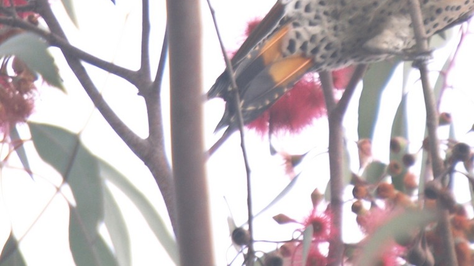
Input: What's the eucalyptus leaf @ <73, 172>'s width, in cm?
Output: Around 3.0 cm across.
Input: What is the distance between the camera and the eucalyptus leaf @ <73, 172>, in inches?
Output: 44.5 in from the camera.
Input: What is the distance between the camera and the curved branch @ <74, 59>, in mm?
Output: It's about 1043 mm away.
